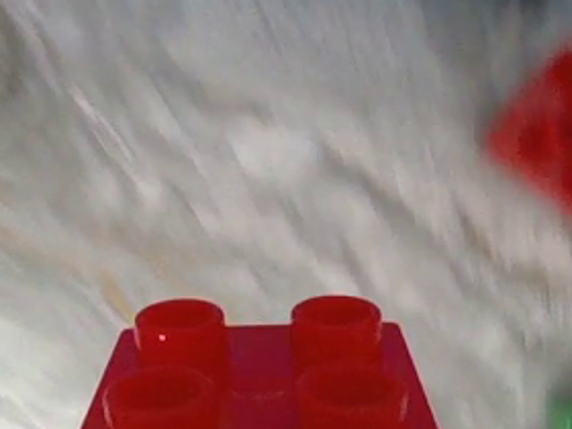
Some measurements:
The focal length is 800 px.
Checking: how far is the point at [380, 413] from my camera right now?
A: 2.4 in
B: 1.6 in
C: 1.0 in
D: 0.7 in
A
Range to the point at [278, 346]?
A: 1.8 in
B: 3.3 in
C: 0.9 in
B
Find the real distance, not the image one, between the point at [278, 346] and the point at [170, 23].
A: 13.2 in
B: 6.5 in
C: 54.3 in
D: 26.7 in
B
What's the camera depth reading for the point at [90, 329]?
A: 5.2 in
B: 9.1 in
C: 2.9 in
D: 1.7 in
B
